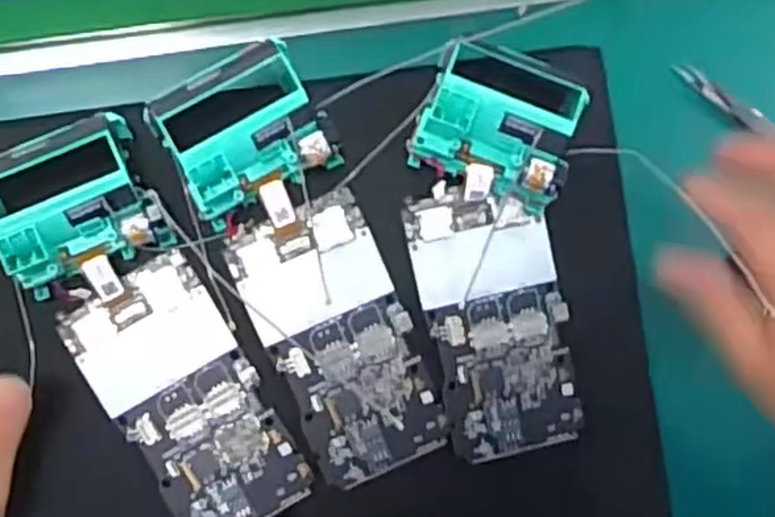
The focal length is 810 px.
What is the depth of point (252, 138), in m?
0.335
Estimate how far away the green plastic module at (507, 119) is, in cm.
36.3
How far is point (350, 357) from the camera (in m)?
0.374
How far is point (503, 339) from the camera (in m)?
0.381
